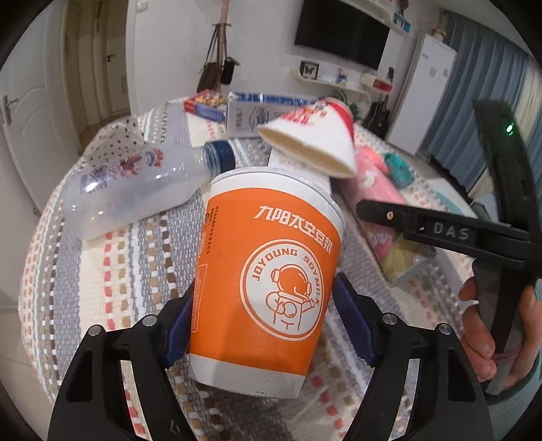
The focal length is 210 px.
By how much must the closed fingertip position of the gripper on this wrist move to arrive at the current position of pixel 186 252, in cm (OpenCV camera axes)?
(-6.2, -1.5, 1.4)

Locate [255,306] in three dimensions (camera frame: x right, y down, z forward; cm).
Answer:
(-0.6, 3.1, 7.5)

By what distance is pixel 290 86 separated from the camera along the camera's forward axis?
5.241 feet

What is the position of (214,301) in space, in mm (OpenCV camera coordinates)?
(-23, 30, 77)

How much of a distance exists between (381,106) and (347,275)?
107.70 inches

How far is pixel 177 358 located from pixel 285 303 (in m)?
0.050

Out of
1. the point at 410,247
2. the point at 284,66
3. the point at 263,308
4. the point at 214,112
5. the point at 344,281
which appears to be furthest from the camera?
the point at 284,66

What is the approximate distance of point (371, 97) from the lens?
1.947 meters

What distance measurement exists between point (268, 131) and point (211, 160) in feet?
0.183

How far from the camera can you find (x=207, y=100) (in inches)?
10.93

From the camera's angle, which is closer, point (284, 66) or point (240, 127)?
point (240, 127)

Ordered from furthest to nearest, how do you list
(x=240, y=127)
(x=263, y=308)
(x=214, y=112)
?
(x=214, y=112)
(x=240, y=127)
(x=263, y=308)

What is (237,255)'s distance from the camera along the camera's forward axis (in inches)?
3.22

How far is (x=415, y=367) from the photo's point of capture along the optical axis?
0.106m

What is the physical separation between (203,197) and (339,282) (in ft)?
0.447

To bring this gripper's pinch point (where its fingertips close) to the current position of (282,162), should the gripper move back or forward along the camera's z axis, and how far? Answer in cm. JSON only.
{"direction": "forward", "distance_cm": 3.3}

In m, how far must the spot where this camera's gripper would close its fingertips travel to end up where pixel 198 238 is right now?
0.066

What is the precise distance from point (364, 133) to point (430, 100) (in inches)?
98.16

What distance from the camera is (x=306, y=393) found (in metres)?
0.096

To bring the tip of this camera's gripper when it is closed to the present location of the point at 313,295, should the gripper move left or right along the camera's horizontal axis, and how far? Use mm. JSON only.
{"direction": "right", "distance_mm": 18}

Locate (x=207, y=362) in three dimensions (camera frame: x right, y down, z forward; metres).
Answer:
(-0.025, 0.054, 0.067)

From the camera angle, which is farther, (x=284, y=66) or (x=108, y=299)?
(x=284, y=66)

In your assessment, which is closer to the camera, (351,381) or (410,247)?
(351,381)

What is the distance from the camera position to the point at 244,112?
224mm

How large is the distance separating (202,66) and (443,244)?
1767 mm

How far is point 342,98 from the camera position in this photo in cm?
177.6

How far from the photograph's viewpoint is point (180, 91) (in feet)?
4.225
